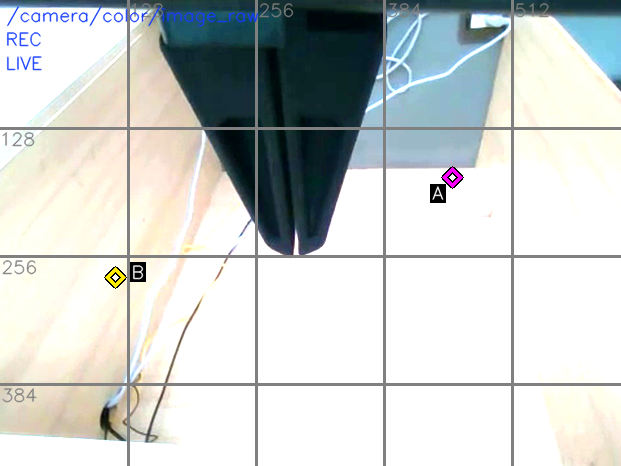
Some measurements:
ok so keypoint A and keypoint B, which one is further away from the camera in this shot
keypoint A
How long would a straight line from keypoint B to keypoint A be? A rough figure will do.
851 millimetres
